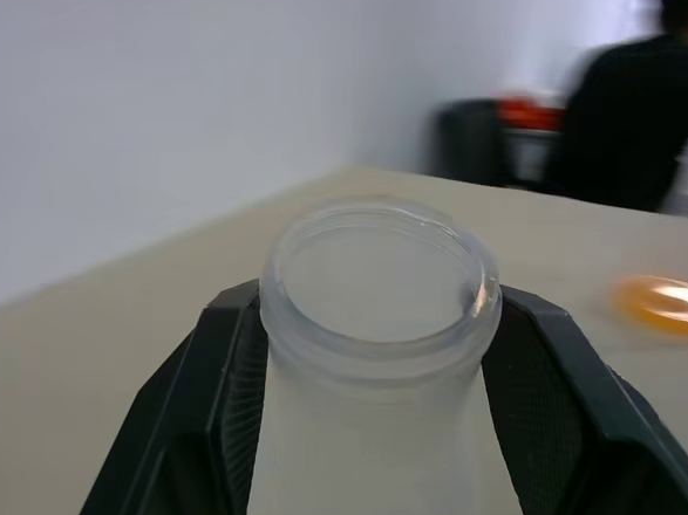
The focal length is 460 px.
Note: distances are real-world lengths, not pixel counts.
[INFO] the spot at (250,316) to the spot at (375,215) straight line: 1.5 in
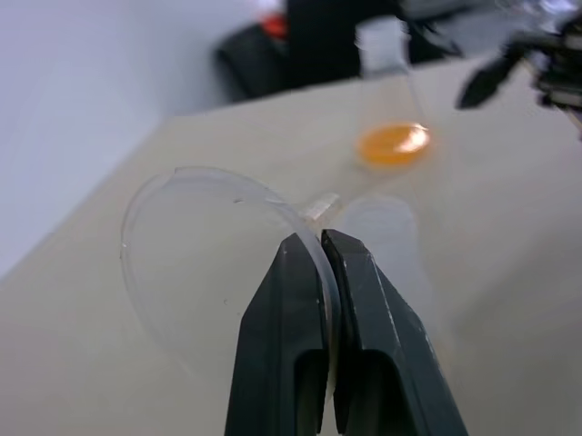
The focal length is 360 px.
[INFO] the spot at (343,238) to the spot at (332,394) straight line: 1.3 in
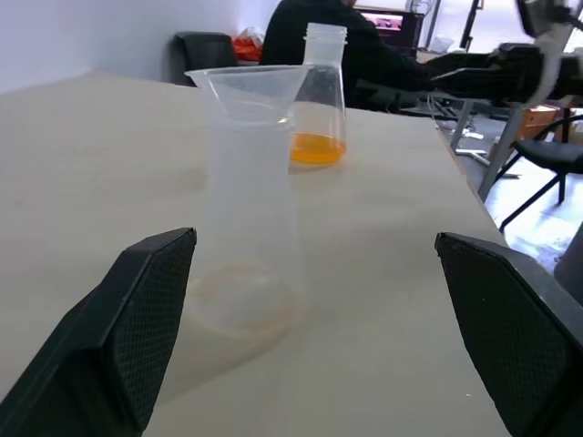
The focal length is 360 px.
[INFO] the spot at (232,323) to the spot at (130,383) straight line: 6.3 in
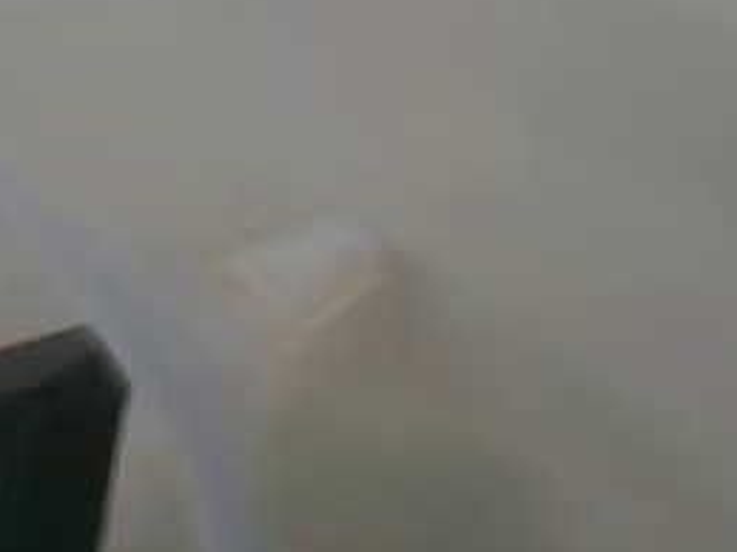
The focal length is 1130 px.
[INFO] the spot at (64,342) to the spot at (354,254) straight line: 2.4 in
